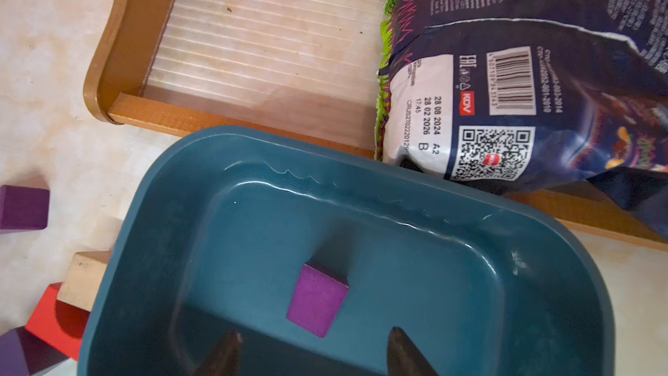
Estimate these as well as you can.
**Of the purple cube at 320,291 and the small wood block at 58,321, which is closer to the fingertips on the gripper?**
the purple cube

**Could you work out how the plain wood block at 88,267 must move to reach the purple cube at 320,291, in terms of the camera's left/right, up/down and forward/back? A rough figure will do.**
15 centimeters right / 1 centimeter down / 1 centimeter back

